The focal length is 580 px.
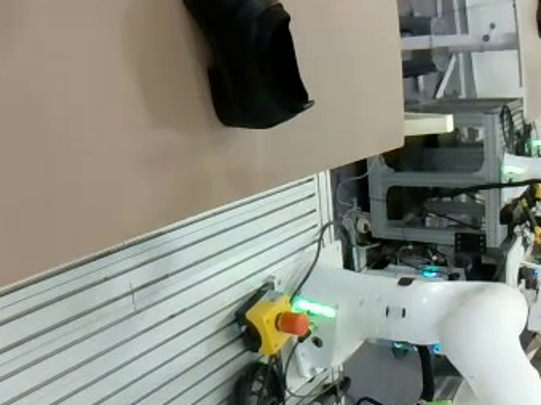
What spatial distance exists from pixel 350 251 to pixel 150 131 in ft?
7.90

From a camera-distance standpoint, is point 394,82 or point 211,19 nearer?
point 211,19

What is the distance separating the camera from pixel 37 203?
459mm

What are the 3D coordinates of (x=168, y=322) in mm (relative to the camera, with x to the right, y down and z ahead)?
(-143, 167, 790)

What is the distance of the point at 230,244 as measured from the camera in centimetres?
90.0

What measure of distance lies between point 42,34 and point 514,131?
2476mm

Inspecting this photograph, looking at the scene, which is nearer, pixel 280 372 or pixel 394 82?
pixel 280 372

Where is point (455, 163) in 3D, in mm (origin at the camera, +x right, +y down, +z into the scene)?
(899, -202, 2737)

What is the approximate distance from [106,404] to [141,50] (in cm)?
44.4

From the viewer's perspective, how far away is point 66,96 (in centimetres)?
47.8

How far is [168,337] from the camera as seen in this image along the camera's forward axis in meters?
0.79

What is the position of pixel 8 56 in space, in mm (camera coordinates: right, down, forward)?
(-209, -122, 428)

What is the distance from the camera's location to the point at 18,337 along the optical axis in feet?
1.94

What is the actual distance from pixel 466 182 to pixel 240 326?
73.63 inches

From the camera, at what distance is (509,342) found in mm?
817

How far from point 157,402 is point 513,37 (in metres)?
2.35

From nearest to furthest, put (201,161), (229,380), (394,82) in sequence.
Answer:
(201,161) → (229,380) → (394,82)

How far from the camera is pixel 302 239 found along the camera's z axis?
42.14 inches

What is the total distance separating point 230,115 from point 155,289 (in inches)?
10.83

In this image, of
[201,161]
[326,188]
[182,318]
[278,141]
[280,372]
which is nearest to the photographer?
[201,161]

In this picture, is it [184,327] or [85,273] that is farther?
[184,327]

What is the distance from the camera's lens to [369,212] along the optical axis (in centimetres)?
304.4

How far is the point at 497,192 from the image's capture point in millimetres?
2408
